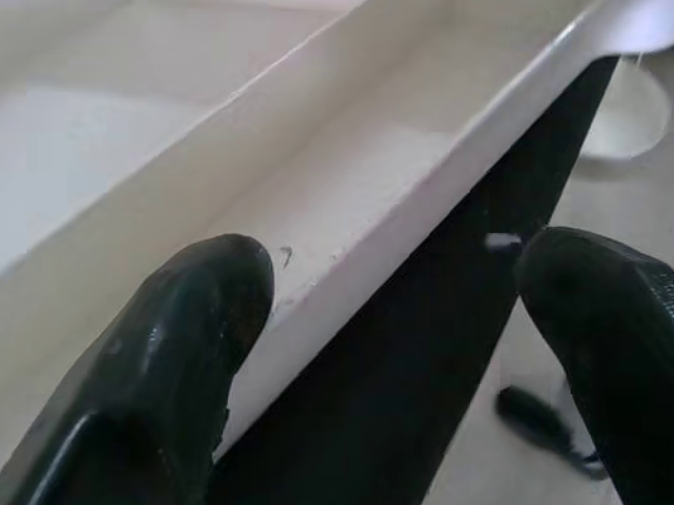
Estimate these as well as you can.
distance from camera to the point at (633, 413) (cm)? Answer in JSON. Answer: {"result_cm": 6.6}
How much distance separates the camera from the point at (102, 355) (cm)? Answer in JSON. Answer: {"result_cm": 6.2}
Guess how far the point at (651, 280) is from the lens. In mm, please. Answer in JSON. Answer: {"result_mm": 68}
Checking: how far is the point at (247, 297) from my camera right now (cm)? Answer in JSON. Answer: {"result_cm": 9.0}
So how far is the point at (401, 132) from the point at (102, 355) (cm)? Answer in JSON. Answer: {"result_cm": 15.1}
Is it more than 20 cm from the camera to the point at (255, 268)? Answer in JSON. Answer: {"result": false}
